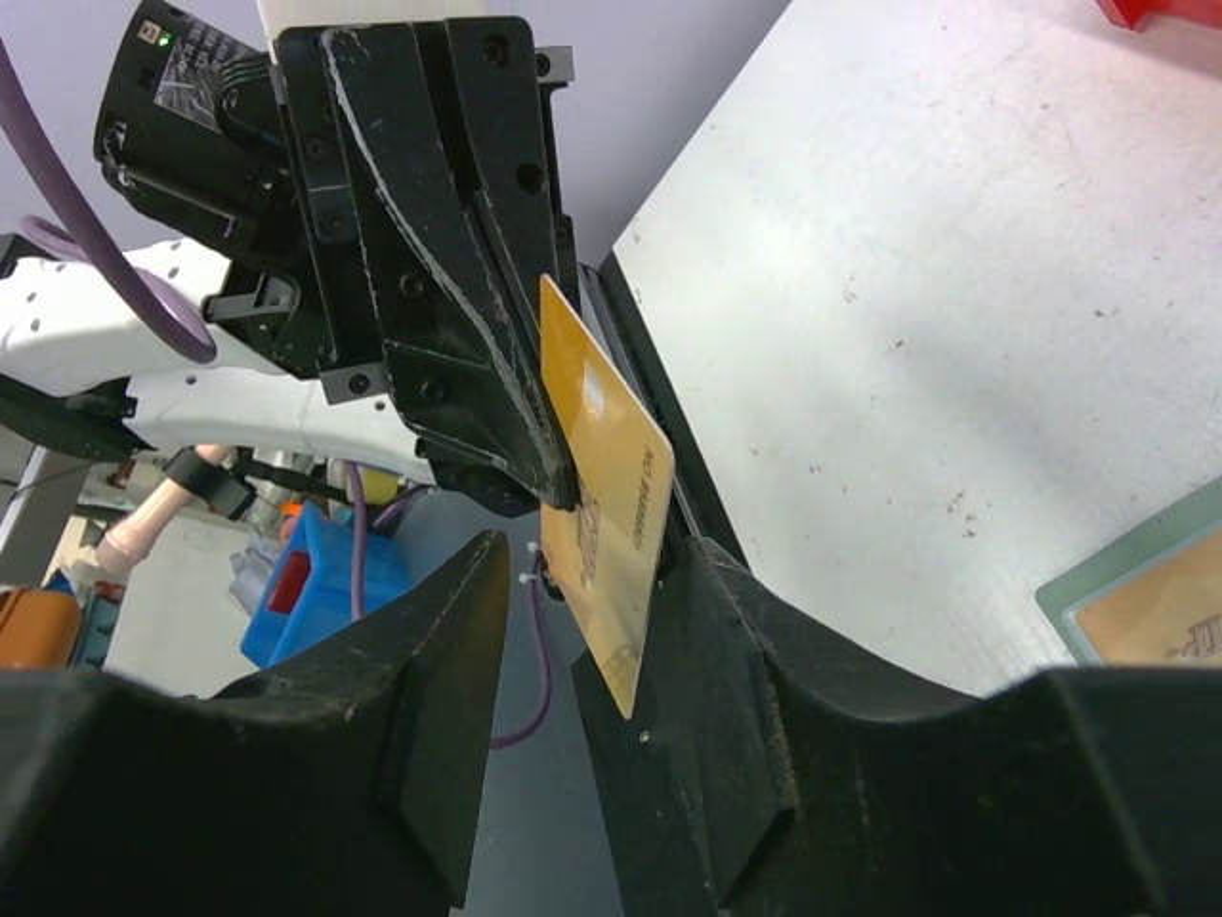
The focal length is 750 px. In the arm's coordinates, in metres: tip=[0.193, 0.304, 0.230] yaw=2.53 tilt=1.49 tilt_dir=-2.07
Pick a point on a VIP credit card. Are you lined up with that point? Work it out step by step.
VIP credit card: pixel (600, 545)
Where the gripper would land if lowered vertically: (605, 554)
Gap right in the picture ≈ -0.003 m
Gap up in the picture ≈ 0.004 m
Picture right, in the arm's axes = (cos(yaw), sin(yaw)) = (cos(2.53), sin(2.53)) = (-0.819, 0.574)
Picture up, in the arm's axes = (-sin(yaw), cos(yaw)) = (-0.574, -0.819)
Move = gap right × picture right + gap up × picture up = -0.003 × (-0.819, 0.574) + 0.004 × (-0.574, -0.819) = (0.000, -0.005) m
Target = tip + move = (0.193, 0.304) + (0.000, -0.005) = (0.193, 0.299) m
Length of the move = √(0.000² + (-0.005)²) = 0.005 m
Lined up (within 0.02 m)? 0.005 < 0.02, so yes
